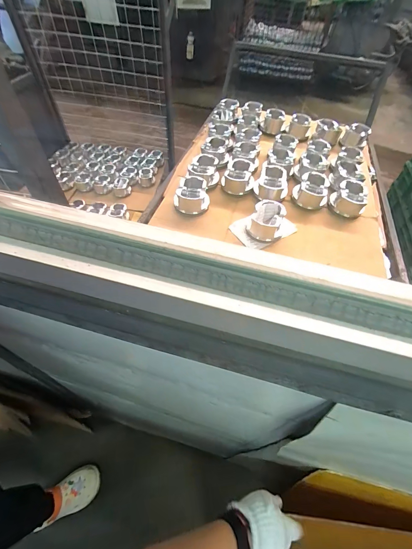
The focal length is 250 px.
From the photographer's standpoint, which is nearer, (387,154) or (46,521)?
(46,521)

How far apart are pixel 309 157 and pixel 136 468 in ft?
3.950

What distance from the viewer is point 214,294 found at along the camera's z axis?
136mm

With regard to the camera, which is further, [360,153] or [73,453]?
[73,453]

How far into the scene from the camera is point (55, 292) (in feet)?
0.531

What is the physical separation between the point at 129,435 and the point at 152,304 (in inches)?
41.03

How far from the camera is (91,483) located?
0.873 metres

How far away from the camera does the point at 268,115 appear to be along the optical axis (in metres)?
0.919

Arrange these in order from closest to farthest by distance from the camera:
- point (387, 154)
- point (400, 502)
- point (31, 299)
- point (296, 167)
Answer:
point (31, 299), point (400, 502), point (296, 167), point (387, 154)

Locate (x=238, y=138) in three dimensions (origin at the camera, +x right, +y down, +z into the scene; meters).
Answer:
(0.106, -0.440, 0.818)

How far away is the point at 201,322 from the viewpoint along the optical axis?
0.146 metres

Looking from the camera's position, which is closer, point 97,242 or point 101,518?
point 97,242

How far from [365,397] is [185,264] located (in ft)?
0.472

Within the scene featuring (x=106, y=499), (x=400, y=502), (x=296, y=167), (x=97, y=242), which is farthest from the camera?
(x=106, y=499)

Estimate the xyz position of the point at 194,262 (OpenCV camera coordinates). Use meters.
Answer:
(-0.006, -0.006, 0.138)

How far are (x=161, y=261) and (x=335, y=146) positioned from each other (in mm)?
1050

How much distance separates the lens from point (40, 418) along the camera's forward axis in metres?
0.884

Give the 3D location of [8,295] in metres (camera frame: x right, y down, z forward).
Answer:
(-0.145, 0.015, 0.186)

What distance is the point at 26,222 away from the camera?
14.7 cm

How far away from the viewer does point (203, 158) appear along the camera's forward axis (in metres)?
0.722

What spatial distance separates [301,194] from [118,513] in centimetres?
115.5

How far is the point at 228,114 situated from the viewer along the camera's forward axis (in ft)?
3.042

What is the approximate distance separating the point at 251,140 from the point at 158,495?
122.2cm
